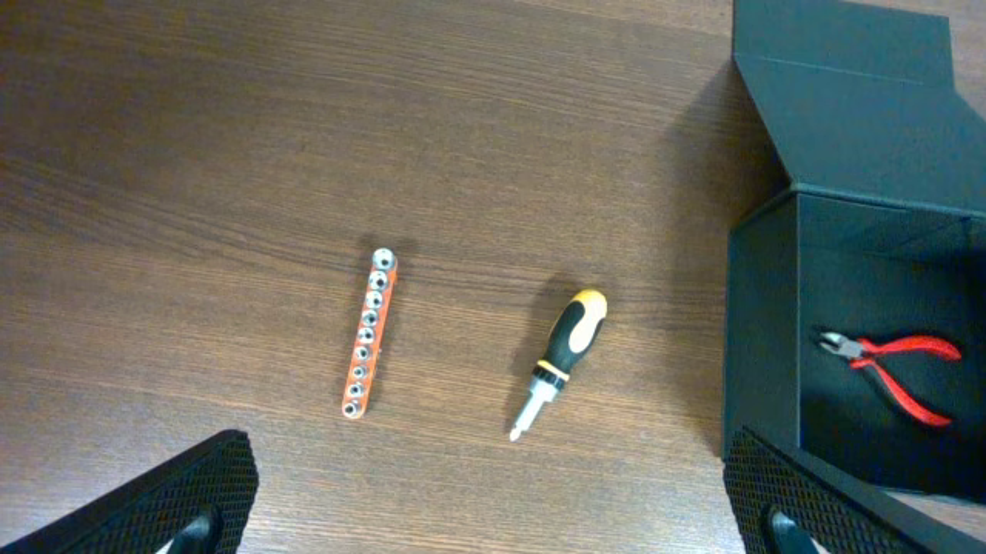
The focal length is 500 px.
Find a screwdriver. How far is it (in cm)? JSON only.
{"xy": [580, 320], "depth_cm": 34.8}
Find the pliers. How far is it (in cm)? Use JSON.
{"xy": [860, 351], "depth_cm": 37.8}
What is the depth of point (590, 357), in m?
0.373
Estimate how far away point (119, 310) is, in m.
0.360
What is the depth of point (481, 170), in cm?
40.4
